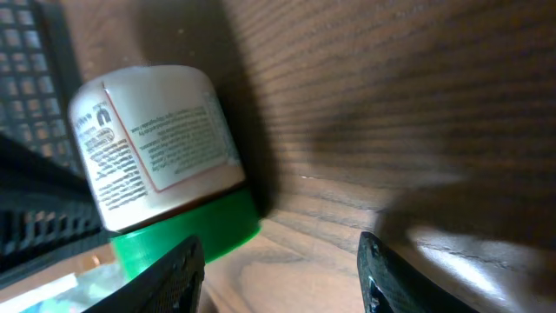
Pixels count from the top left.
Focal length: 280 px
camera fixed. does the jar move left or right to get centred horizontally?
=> right
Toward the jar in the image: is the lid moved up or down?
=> up
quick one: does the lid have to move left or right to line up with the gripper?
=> right
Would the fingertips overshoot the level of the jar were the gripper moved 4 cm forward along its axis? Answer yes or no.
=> Yes.
